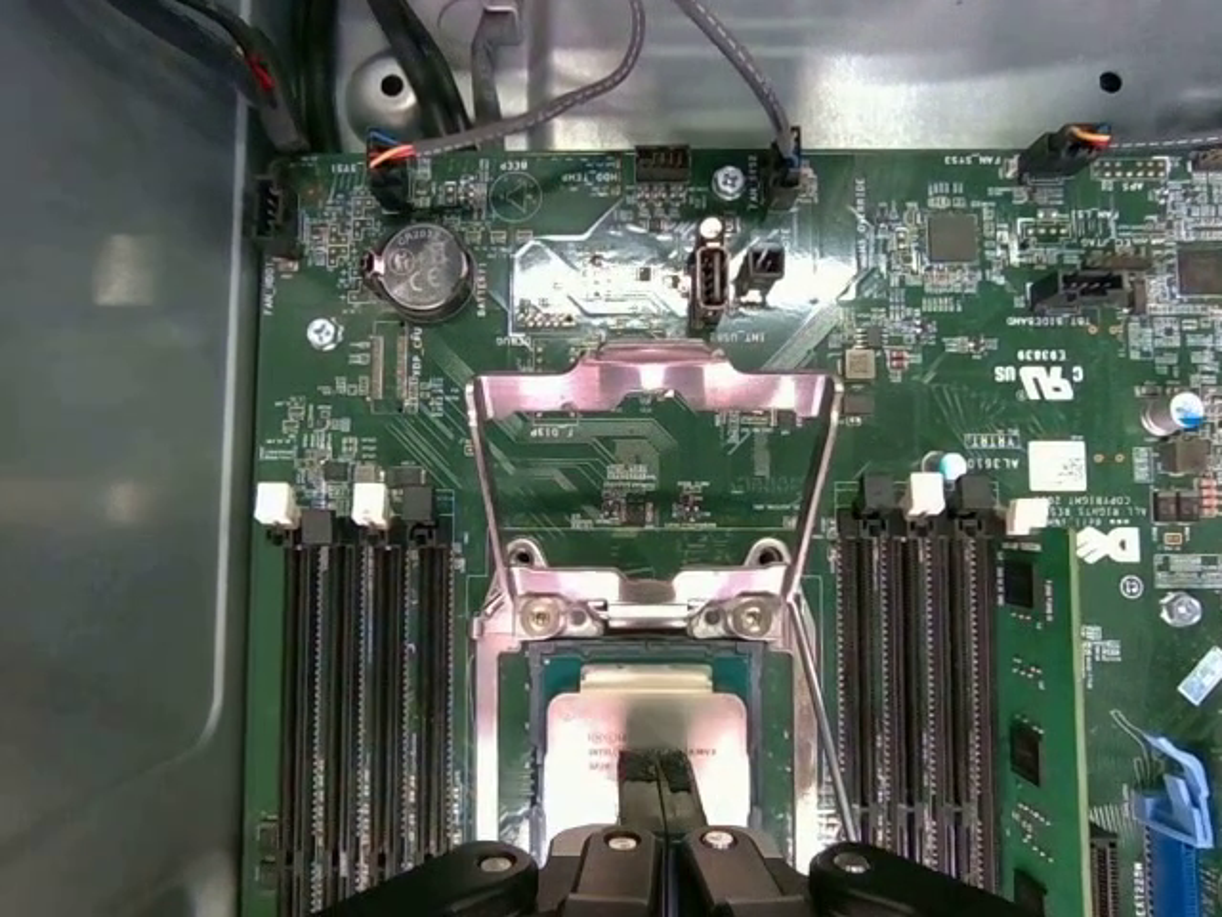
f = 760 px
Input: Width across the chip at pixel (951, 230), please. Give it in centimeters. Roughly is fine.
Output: About 1 cm.
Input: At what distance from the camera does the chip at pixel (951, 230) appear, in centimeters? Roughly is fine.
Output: About 17 cm.
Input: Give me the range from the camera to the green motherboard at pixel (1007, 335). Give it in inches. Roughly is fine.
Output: About 7 in.
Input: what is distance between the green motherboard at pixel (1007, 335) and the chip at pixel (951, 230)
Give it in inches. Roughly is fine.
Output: About 1 in.
